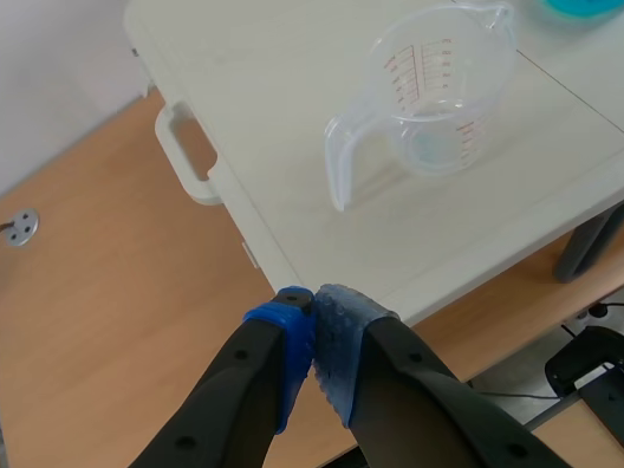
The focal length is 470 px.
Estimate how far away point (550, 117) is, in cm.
34.6
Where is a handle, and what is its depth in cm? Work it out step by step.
Pixel: (353, 124)
Edge pixels: (329, 183), (366, 96)
Apparent size = sqrt((366 - 329)^2 + (183 - 96)^2) = 95 px
True size ≈ 6.6 cm
Depth = focal length * true size / apparent size = 470 * 6.6 / 95 = 32.7 cm
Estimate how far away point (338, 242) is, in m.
0.365
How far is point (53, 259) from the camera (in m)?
0.756
